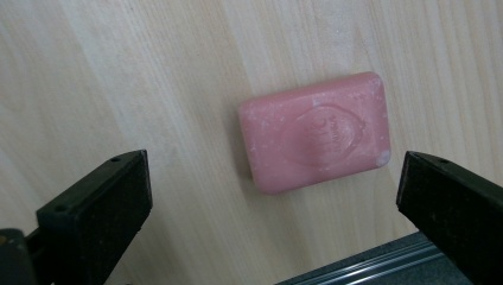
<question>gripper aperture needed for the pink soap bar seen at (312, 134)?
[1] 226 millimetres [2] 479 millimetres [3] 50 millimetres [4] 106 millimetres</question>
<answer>3</answer>
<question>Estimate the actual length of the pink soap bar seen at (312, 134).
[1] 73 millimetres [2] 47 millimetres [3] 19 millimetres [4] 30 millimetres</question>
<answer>1</answer>
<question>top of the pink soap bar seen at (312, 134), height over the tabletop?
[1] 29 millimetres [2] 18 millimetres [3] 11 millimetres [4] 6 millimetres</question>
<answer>1</answer>
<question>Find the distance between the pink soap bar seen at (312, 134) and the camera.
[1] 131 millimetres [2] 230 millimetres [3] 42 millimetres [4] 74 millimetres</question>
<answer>1</answer>
